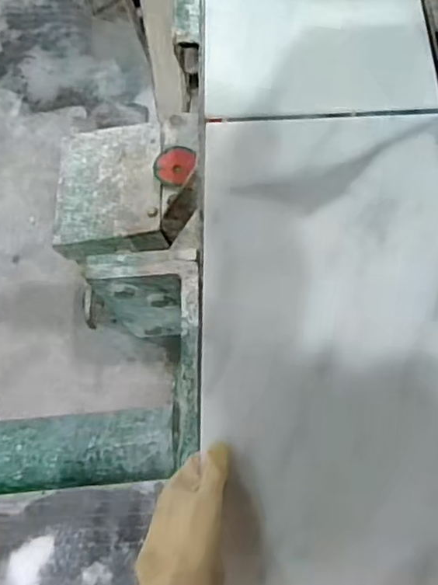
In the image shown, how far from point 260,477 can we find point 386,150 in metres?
0.406

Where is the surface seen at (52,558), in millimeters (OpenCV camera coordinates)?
(-333, 558, 1264)

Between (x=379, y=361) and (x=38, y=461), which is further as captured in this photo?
(x=38, y=461)

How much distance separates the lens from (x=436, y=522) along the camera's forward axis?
19.24 inches

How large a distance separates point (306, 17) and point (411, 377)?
53.0 centimetres

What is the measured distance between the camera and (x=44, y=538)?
1.282 metres

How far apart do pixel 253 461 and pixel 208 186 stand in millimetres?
319

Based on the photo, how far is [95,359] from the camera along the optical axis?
141.3cm

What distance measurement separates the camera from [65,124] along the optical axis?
1724mm

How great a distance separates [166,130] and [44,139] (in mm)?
655

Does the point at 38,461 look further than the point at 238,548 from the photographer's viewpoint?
Yes

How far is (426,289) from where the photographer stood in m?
0.588

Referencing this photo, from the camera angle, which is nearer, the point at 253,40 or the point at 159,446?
the point at 159,446

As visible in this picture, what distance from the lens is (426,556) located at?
48.0 centimetres

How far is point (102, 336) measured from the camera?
1435 mm

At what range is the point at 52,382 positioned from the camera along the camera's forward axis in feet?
4.634

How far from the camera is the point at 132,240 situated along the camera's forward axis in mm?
1112

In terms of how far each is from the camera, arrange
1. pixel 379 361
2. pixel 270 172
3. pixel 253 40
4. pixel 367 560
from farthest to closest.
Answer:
pixel 253 40, pixel 270 172, pixel 379 361, pixel 367 560

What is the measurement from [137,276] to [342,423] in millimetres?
313

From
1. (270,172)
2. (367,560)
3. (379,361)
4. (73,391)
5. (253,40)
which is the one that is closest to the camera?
(367,560)

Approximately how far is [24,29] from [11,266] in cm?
82.6

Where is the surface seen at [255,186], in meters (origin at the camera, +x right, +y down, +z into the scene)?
(0.048, -0.124, 0.660)

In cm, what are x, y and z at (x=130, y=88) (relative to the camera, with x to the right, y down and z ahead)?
(-24.1, -59.7, 172.9)
